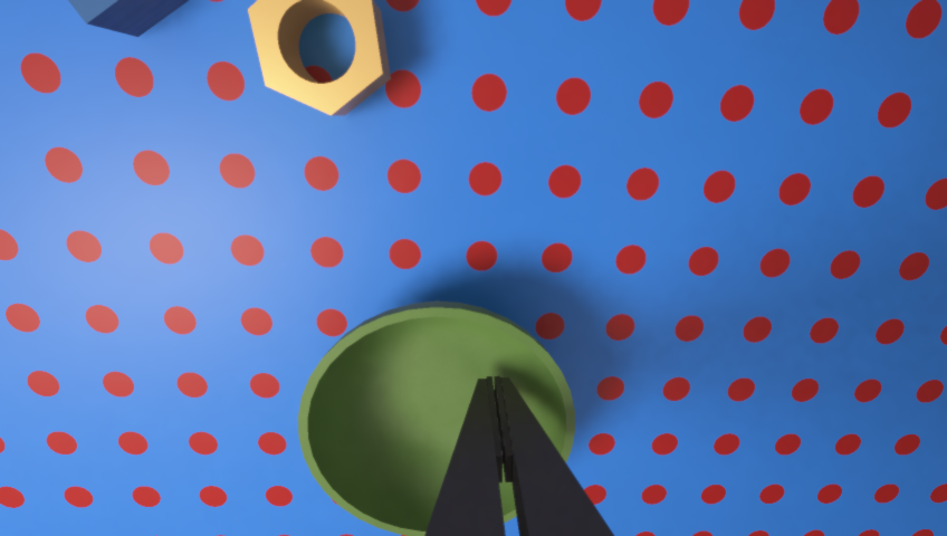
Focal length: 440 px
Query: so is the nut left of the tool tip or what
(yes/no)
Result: Yes.
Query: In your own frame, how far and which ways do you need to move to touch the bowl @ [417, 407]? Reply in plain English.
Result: Estimate: 2.9 cm left, 1.3 cm down and 0.6 cm forward.
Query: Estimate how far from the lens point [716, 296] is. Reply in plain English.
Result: It's 16.6 cm away.
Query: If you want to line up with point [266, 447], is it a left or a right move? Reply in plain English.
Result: Left for point [266, 447].
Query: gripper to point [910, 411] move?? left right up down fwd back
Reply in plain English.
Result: 17.7 cm right, 2.5 cm down and 1.0 cm forward, gripper frame.
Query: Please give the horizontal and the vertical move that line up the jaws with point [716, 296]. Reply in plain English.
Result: 8.4 cm right and 2.9 cm up.
